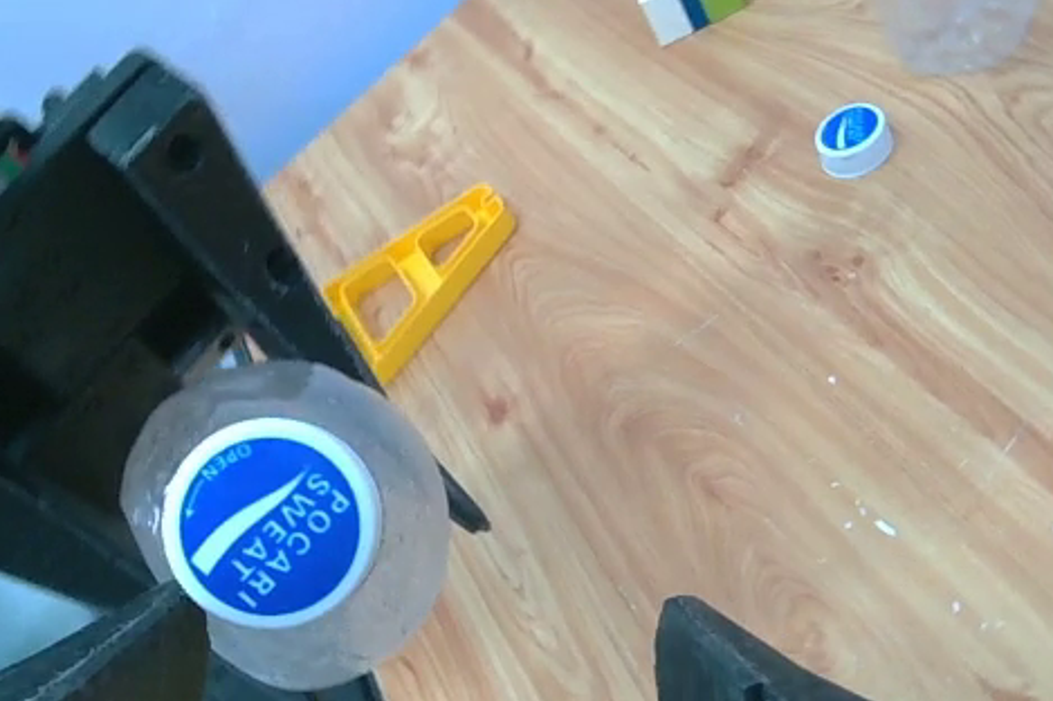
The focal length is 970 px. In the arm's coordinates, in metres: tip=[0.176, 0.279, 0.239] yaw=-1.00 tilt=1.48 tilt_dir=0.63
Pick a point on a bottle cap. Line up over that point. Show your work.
Bottle cap: pixel (275, 506)
Spot straight below the gripper: (427, 605)
Gap right in the image ≈ -0.003 m
Gap up in the image ≈ 0.002 m
Image right, in the arm's axes = (cos(yaw), sin(yaw)) = (cos(-1.00), sin(-1.00)) = (0.540, -0.841)
Image up, in the arm's axes = (-sin(yaw), cos(yaw)) = (0.841, 0.540)
Move = gap right * image right + gap up * image up = -0.003 * (0.540, -0.841) + 0.002 * (0.841, 0.540) = (0.000, 0.004) m
New position = tip + move = (0.176, 0.279) + (0.000, 0.004) = (0.176, 0.283) m
Length of the move = sqrt(0.000^2 + 0.004^2) = 0.004 m
Lined up before moving (within 0.02 m)? 0.004 < 0.02, so yes
